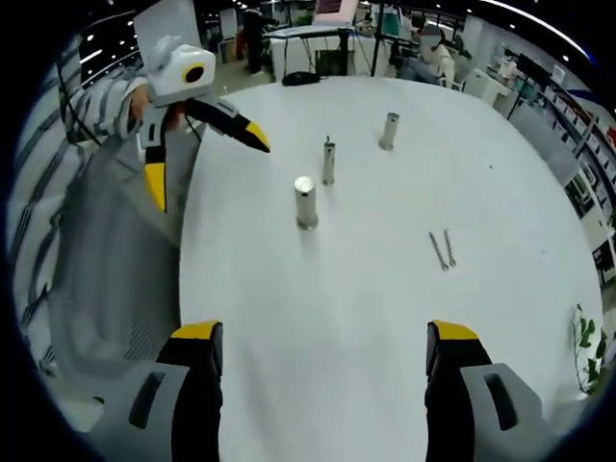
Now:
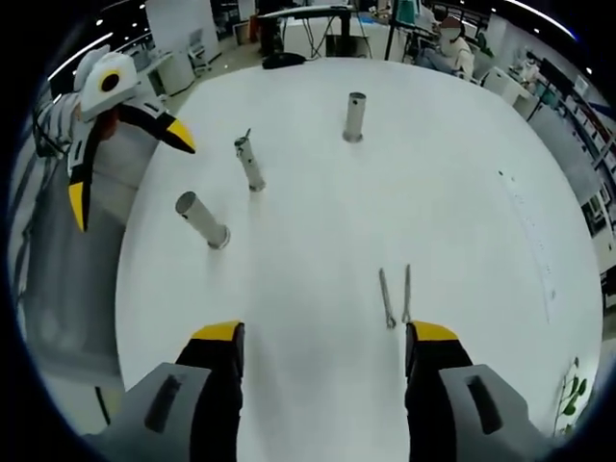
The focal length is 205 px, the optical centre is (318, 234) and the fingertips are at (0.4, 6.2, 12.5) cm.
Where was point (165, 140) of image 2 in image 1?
[239, 138]
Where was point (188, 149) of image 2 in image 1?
[264, 149]
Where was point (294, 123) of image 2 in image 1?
[337, 134]
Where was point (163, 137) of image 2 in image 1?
[237, 136]
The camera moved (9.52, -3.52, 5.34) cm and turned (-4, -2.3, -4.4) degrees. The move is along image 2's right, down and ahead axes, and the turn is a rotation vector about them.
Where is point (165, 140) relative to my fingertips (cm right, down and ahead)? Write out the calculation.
In image 1: (239, 138)
Lens distortion: too large to triangulate
Depth ≈ 16.7 cm
Right of the camera ≈ -17.7 cm
Down from the camera ≈ -11.0 cm
From the fingertips = (right, down, depth) − fingertips = (-17.7, -11.0, 16.7) − (0.4, 6.2, 12.5) = (-18.1, -17.2, 4.2) cm
Would closing now pinch that exact spot? no
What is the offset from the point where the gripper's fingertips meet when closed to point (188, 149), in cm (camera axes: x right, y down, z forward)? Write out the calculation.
In image 1: (264, 149)
Lens distortion: too large to triangulate
Depth ≈ 18.6 cm
Right of the camera ≈ -15.1 cm
Down from the camera ≈ -9.9 cm
From the fingertips = (right, down, depth) − fingertips = (-15.1, -9.9, 18.6) − (0.4, 6.2, 12.5) = (-15.5, -16.1, 6.1) cm
Would closing now pinch that exact spot? no
